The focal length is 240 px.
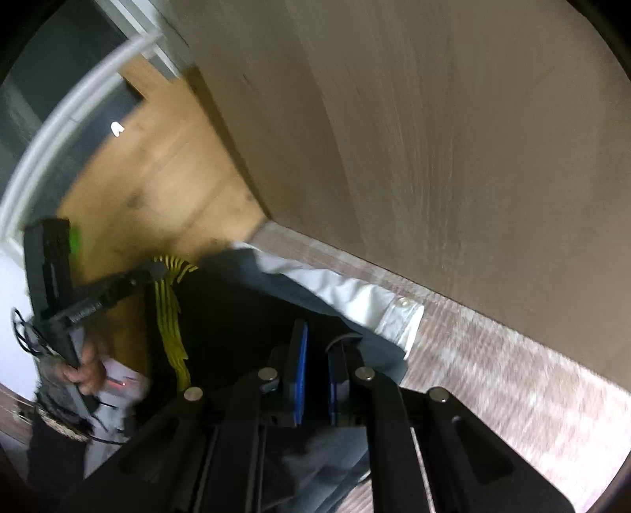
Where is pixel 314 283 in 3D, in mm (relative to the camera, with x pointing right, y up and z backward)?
(0, -18, -226)

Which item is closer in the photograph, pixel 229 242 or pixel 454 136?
pixel 454 136

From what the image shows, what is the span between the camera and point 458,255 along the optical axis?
178 millimetres

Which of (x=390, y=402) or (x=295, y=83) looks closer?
(x=390, y=402)

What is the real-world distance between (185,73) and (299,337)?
15.04 inches

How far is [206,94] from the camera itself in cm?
26.4

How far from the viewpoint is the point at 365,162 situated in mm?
180

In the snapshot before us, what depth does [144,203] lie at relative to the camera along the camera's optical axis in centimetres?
26.4

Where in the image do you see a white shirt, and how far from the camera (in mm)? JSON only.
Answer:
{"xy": [355, 296], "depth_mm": 213}

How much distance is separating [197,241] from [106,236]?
0.141m

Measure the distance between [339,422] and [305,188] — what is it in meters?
0.233

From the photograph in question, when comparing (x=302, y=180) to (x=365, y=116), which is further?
(x=302, y=180)

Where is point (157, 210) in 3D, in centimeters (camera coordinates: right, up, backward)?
(-21.5, 7.3, -27.8)

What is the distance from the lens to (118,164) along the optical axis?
224 mm

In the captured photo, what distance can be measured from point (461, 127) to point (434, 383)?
0.614 feet

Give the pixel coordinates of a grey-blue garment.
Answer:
[379,355]

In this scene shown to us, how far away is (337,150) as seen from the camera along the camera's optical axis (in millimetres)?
189

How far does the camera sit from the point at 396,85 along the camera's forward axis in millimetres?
112

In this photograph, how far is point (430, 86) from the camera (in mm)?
99
